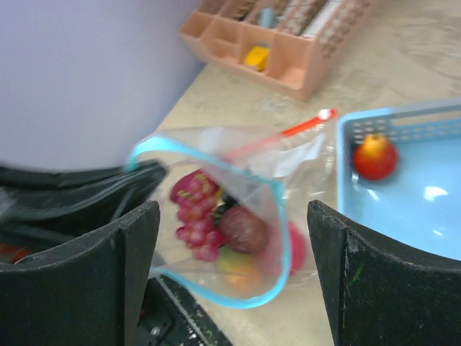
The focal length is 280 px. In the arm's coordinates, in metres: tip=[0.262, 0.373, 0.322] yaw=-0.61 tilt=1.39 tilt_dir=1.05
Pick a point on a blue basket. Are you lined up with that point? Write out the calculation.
Blue basket: at (432, 238)
Going straight down, the gripper lands at: (333, 276)
Gap right in the picture ~ 0.129 m
Gap up in the picture ~ 0.037 m
Picture right, in the arm's axes = (cos(yaw), sin(yaw)) = (cos(-0.61), sin(-0.61)) = (0.820, -0.573)
Picture up, in the arm's axes = (-sin(yaw), cos(yaw)) = (0.573, 0.820)
Move = gap right * picture right + gap up * picture up = 0.129 * (0.820, -0.573) + 0.037 * (0.573, 0.820) = (0.127, -0.044) m
Target = tip + move = (0.262, 0.373) + (0.127, -0.044) = (0.389, 0.329) m
Distance to move = sqrt(0.127**2 + (-0.044)**2) = 0.134 m
Lined up (within 0.02 m)? 0.134 >= 0.02, so no
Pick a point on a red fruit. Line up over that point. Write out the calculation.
Red fruit: at (374, 156)
Going straight down, the gripper lands at: (333, 276)
Gap right in the picture ~ 0.086 m
Gap up in the picture ~ 0.134 m
Picture right, in the arm's axes = (cos(yaw), sin(yaw)) = (cos(-0.61), sin(-0.61)) = (0.820, -0.573)
Picture up, in the arm's axes = (-sin(yaw), cos(yaw)) = (0.573, 0.820)
Move = gap right * picture right + gap up * picture up = 0.086 * (0.820, -0.573) + 0.134 * (0.573, 0.820) = (0.147, 0.061) m
Target = tip + move = (0.262, 0.373) + (0.147, 0.061) = (0.409, 0.434) m
Distance to move = sqrt(0.147**2 + 0.061**2) = 0.159 m
Lined up already (within 0.02 m)? 0.159 >= 0.02, so no
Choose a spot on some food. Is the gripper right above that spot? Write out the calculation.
Food: at (216, 220)
Going straight down, the gripper lands at: (333, 276)
Gap right in the picture ~ -0.111 m
Gap up in the picture ~ 0.060 m
Picture right, in the arm's axes = (cos(yaw), sin(yaw)) = (cos(-0.61), sin(-0.61)) = (0.820, -0.573)
Picture up, in the arm's axes = (-sin(yaw), cos(yaw)) = (0.573, 0.820)
Move = gap right * picture right + gap up * picture up = -0.111 * (0.820, -0.573) + 0.060 * (0.573, 0.820) = (-0.057, 0.113) m
Target = tip + move = (0.262, 0.373) + (-0.057, 0.113) = (0.205, 0.486) m
Distance to move = sqrt((-0.057)**2 + 0.113**2) = 0.127 m
Lined up (within 0.02 m)? 0.127 >= 0.02, so no
